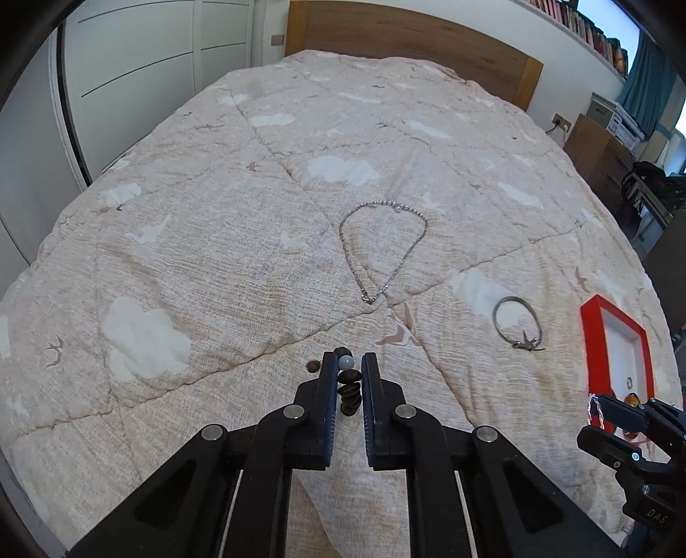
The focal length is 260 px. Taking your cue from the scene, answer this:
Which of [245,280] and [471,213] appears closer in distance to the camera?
[245,280]

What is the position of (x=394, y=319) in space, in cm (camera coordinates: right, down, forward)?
(3.9, 2.3, 22.4)

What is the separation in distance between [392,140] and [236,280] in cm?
41.0

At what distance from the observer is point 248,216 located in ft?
0.883

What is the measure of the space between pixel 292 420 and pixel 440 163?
0.483m

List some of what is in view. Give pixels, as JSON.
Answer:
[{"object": "dangling brown-and-blue beaded bracelet", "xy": [350, 386]}]

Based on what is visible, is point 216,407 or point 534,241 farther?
point 534,241

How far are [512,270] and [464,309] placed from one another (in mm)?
114

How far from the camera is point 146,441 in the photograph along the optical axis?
0.454 ft

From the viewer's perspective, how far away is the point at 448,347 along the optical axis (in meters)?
0.217

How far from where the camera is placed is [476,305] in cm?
24.8

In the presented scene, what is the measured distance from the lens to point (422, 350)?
213 mm

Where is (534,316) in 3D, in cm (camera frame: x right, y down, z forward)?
(21.6, 2.7, 25.3)

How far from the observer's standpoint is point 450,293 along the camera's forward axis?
251 millimetres

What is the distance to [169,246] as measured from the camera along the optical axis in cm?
22.6

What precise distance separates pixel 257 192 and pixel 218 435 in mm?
297

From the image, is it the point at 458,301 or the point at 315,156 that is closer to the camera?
the point at 458,301

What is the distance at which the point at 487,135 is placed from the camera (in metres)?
0.641
